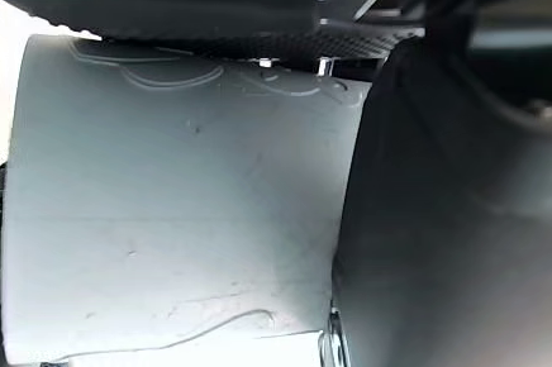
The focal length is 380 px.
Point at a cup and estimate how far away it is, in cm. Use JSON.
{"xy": [166, 213], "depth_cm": 5.9}
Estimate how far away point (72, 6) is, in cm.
5.7
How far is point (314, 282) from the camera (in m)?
0.065
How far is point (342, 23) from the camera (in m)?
0.055
